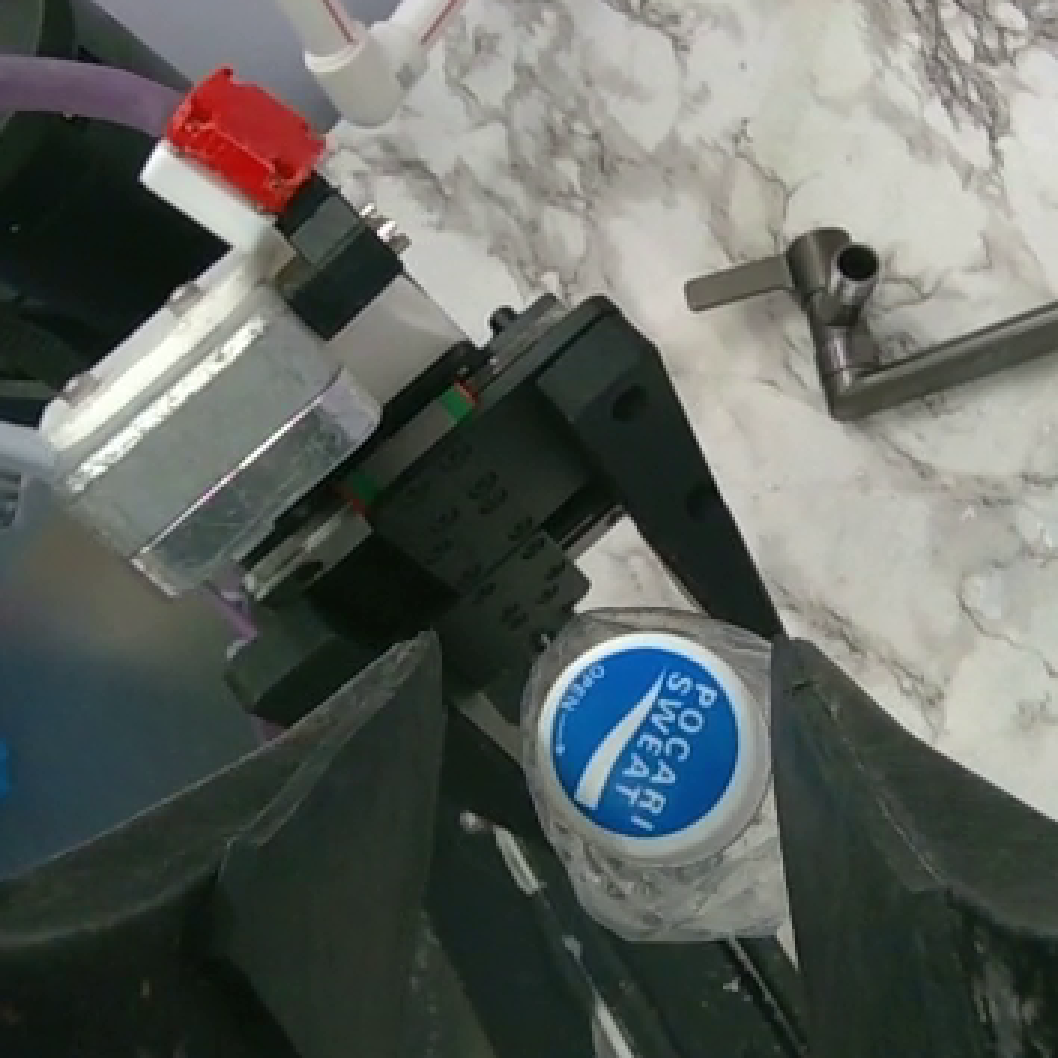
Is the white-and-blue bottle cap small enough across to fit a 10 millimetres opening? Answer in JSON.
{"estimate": false}

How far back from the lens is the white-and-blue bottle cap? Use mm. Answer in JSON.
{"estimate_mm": 148}

